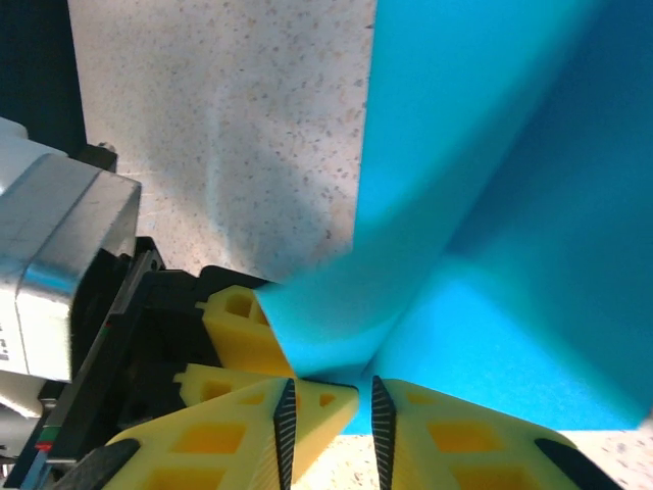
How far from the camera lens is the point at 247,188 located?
21.0 cm

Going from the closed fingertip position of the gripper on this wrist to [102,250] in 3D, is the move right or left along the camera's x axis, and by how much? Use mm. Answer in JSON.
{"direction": "left", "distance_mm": 56}

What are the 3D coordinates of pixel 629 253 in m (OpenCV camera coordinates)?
(0.063, 0.001, 0.083)

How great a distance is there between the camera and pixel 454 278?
118mm

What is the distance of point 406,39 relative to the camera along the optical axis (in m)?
0.117

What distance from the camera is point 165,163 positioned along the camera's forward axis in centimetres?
30.4

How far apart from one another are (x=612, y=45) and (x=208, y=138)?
0.204 meters

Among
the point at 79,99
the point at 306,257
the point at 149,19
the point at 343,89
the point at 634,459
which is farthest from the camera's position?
the point at 79,99

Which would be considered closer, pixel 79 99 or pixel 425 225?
pixel 425 225

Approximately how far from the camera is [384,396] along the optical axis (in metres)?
0.078

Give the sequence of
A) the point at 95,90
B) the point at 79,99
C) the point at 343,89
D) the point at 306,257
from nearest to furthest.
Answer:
the point at 343,89 < the point at 306,257 < the point at 95,90 < the point at 79,99

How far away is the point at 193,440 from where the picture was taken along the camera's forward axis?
6.8 centimetres

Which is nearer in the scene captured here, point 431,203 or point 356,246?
point 431,203

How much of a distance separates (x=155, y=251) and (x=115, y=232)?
73mm

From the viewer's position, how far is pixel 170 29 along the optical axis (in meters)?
0.250

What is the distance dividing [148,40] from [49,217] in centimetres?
25.4

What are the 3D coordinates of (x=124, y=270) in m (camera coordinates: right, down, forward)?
(-0.076, 0.008, 0.149)

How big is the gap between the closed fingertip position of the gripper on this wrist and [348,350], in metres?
0.050

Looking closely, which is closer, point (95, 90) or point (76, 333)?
point (76, 333)

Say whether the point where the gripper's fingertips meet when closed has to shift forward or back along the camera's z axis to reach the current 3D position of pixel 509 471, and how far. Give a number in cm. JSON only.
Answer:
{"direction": "back", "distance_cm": 3.8}

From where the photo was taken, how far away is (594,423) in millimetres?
95

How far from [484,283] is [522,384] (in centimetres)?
2.9

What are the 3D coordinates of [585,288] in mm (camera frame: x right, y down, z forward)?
(59, 9, 91)

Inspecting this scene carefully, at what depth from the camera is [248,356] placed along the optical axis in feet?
0.519

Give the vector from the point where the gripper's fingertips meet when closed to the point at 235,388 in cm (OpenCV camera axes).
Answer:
(-3.2, 1.1, 3.7)

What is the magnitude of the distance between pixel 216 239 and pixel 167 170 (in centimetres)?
8.9
